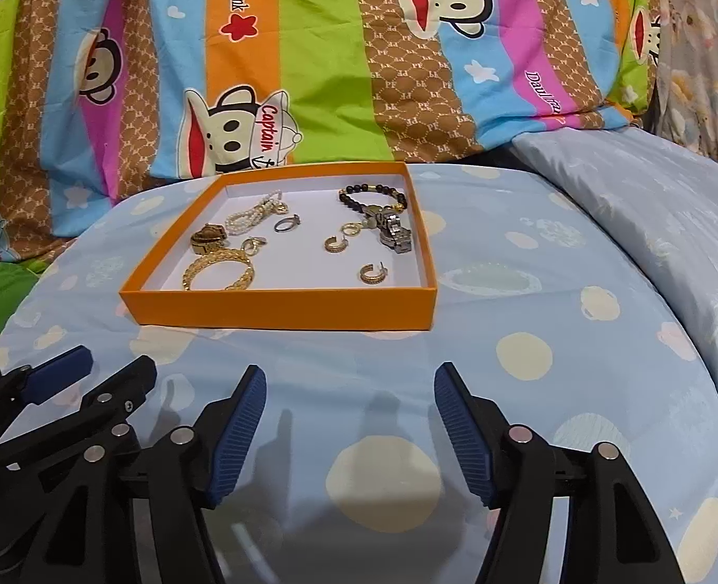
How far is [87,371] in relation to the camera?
139 mm

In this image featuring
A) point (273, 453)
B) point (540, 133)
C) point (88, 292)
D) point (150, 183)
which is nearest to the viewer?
point (273, 453)

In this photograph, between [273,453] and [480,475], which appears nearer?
[480,475]

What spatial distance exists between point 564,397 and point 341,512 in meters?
0.125

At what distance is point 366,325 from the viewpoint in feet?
0.600

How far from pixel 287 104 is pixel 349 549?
1.795 ft

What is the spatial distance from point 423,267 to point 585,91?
2.091 ft

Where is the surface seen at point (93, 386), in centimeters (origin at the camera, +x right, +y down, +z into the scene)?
(-17.8, 6.4, 15.6)

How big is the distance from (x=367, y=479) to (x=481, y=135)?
470 mm

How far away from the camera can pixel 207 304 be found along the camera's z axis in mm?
177

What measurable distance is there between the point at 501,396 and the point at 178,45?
0.654 m

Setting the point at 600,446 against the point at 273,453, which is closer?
the point at 600,446

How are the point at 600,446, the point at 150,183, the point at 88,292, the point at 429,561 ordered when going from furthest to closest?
1. the point at 150,183
2. the point at 88,292
3. the point at 429,561
4. the point at 600,446

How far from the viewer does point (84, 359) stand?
0.453ft

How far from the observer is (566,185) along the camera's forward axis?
1.026 feet

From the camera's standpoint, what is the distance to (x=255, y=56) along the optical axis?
421 millimetres

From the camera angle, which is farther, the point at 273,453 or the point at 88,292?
the point at 88,292

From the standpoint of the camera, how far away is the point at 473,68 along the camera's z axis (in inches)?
17.70

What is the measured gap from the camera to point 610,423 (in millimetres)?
123

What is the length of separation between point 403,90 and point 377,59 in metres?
0.076

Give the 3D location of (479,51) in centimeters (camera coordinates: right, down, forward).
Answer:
(23.0, -44.8, 45.0)

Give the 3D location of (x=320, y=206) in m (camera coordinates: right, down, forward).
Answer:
(-0.038, -0.084, 0.310)

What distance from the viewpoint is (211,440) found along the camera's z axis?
7.0 cm
